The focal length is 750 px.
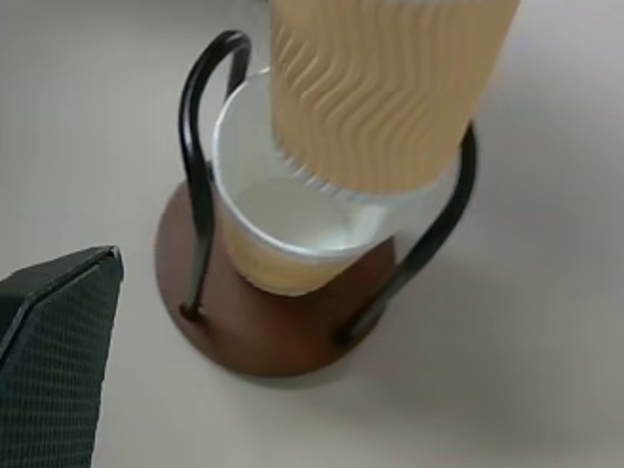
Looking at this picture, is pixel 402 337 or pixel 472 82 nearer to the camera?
pixel 472 82

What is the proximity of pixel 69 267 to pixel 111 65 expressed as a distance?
0.938ft

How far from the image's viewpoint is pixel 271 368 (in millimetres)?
317

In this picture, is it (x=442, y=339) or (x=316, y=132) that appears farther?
(x=442, y=339)

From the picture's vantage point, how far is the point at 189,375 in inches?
12.35

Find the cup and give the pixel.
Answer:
(278, 225)

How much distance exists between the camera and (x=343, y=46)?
0.552ft

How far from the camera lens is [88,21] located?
14.19 inches

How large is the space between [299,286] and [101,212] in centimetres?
9.7

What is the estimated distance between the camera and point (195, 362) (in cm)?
31.6

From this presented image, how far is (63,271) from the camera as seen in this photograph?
8.7 cm

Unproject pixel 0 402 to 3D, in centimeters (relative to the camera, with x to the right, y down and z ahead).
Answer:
(-2.7, 1.5, 6.6)

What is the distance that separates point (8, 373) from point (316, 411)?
0.260m

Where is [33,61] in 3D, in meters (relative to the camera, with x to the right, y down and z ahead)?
(-0.131, -0.081, 0.349)

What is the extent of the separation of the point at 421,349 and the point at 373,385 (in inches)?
1.06

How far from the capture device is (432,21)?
6.28 inches

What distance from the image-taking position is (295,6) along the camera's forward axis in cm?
16.8
